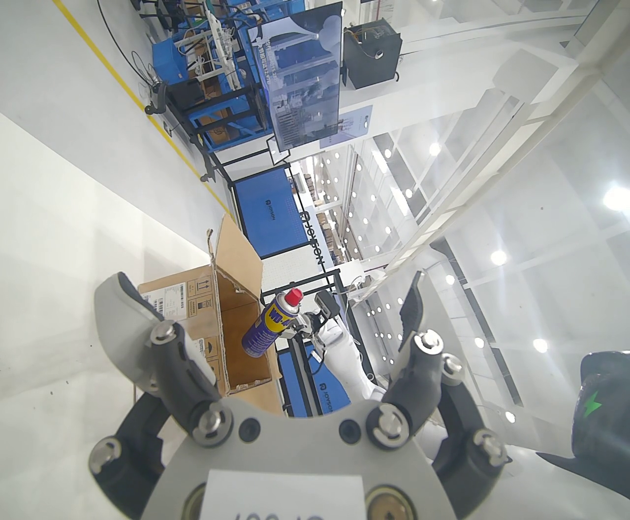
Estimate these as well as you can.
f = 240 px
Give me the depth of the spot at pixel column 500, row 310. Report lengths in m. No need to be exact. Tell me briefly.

Around 6.3 meters.

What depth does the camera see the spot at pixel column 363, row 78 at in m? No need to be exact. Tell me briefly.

Somewhere near 3.3 meters.

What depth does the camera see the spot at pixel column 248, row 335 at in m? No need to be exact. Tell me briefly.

Roughly 0.5 meters from the viewpoint.

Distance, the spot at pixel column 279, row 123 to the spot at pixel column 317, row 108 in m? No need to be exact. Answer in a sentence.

It's about 0.5 meters.

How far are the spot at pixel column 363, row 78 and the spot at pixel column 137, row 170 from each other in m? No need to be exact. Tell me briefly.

Close to 3.4 meters.

